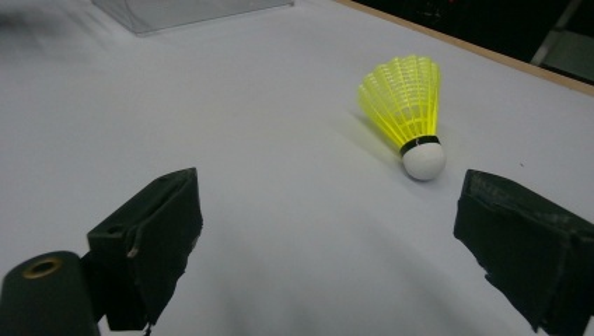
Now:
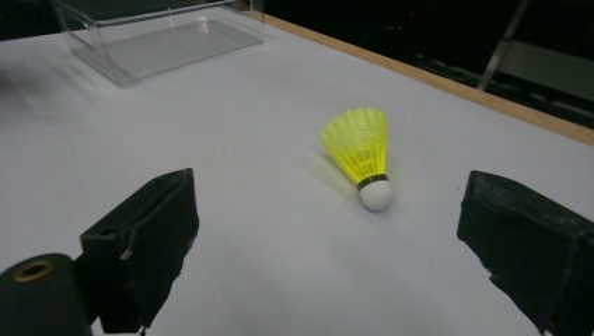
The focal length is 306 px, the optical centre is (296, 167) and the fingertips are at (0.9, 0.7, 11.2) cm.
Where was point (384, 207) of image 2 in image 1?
[432, 176]
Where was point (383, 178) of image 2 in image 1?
[433, 140]
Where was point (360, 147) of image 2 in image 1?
[408, 102]
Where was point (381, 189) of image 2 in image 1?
[430, 154]
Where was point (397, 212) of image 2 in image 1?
[446, 183]
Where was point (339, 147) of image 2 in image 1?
[381, 102]
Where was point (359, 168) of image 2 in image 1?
[404, 128]
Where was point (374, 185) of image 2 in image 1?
[422, 148]
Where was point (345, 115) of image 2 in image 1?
[391, 63]
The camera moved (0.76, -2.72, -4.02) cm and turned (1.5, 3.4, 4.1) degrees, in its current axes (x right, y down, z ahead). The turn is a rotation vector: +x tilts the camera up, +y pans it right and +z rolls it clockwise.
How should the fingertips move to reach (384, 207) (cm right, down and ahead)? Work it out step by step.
Same point in image 1: (432, 176)
Lens distortion: small
Without the rotation = (432, 176) rotated by (-1.5, -3.4, -4.1) degrees = (411, 175)
Shift in y = 175 - 207 = -32 px
Pixels from centre = 175 - 167 = 8 px
Depth = (focal length * move down - pixels from centre * move ahead) / shift = (306 * (-2.72) - 8 * (-4.02)) / (-32) = (-832.32 - (-32.16)) / (-32) = -800.16 / (-32) = 25.0 cm
Right of the camera = (x - centre x) * depth / focal length = (384 - 296) * 25.0 / 306 = 7.2 cm
Down from the camera = (y - centre y) * depth / focal length = (207 - 167) * 25.0 / 306 = 3.3 cm
From the fingertips = (right, down, depth) - fingertips = (7.2, 3.3, 25.0) - (0.9, 0.7, 11.2) = (6.3, 2.6, 13.8) cm
Would closing now pinch that exact spot? no
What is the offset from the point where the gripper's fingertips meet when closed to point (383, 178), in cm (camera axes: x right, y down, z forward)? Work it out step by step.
Same point in image 1: (433, 140)
Lens distortion: small
Without the rotation = (433, 140) rotated by (-1.5, -3.4, -4.1) degrees = (410, 140)
Shift in y = 140 - 178 = -38 px
Pixels from centre = 140 - 167 = -27 px
Depth = (focal length * move down - pixels from centre * move ahead) / shift = (306 * (-2.72) - (-27) * (-4.02)) / (-38) = (-832.32 - 108.54) / (-38) = -940.86 / (-38) = 24.8 cm
Right of the camera = (x - centre x) * depth / focal length = (383 - 296) * 24.8 / 306 = 7.1 cm
Down from the camera = (y - centre y) * depth / focal length = (178 - 167) * 24.8 / 306 = 0.9 cm
From the fingertips = (right, down, depth) - fingertips = (7.1, 0.9, 24.8) - (0.9, 0.7, 11.2) = (6.2, 0.2, 13.6) cm
Would closing now pinch that exact spot? no
